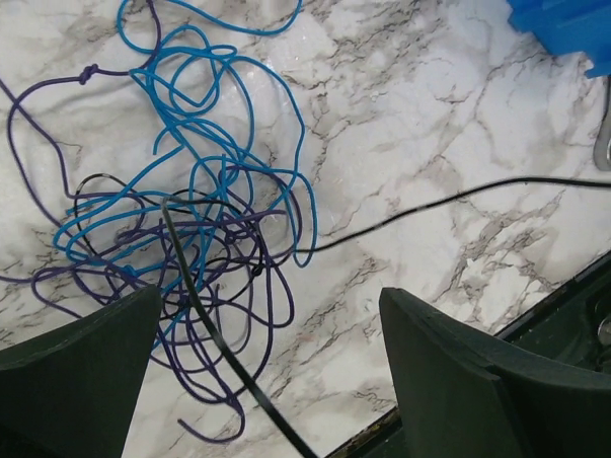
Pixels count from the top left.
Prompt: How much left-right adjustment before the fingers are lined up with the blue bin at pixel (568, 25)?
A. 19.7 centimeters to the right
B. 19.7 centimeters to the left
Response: A

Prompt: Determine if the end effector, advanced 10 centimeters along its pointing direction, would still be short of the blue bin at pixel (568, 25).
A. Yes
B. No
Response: A

